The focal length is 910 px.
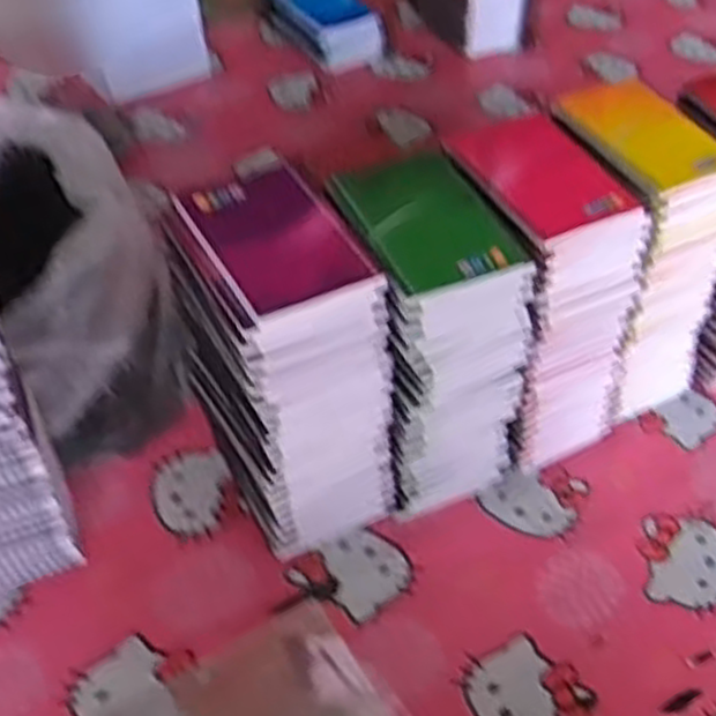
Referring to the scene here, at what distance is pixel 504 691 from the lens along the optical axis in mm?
612

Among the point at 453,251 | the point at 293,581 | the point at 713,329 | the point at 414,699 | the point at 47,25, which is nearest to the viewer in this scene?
the point at 453,251

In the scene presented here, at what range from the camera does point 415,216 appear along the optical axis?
56.5 centimetres

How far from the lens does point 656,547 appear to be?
0.686m

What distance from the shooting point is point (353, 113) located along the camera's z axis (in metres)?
1.145

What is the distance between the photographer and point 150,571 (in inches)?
27.39

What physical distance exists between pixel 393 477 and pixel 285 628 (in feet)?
0.435

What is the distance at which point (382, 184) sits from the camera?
57.9 centimetres

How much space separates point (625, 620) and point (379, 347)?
0.280 metres

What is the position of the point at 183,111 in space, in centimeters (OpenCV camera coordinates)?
(-20.3, -29.3, 114.0)

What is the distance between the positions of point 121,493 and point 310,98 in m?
0.617

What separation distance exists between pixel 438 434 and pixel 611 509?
0.579 feet

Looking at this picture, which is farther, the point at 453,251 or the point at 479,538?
the point at 479,538

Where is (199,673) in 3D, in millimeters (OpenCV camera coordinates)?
(-106, 217, 637)

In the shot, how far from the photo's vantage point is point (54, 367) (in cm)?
71.6

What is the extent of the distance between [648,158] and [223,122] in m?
0.634

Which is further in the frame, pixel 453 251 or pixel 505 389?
pixel 505 389

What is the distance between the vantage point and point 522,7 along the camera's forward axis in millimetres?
1206

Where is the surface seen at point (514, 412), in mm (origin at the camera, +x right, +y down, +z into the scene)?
(120, 42, 683)

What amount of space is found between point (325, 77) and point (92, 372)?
620mm

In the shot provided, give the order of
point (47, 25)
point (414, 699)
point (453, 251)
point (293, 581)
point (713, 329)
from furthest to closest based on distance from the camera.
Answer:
point (47, 25), point (713, 329), point (293, 581), point (414, 699), point (453, 251)

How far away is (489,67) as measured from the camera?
47.82 inches
